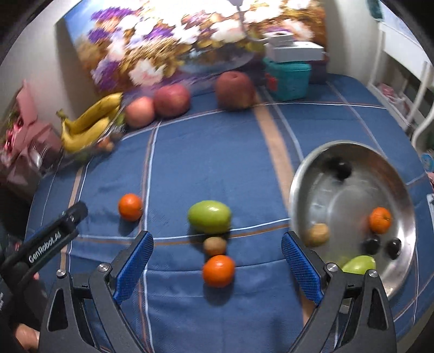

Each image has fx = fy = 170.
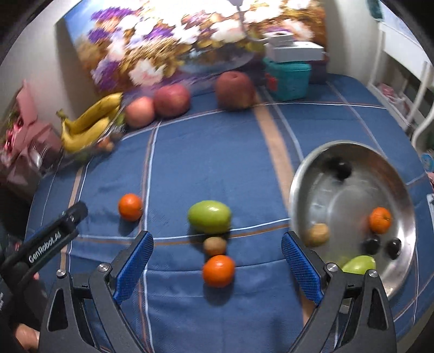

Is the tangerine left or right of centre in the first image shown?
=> left
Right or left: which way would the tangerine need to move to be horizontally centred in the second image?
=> right
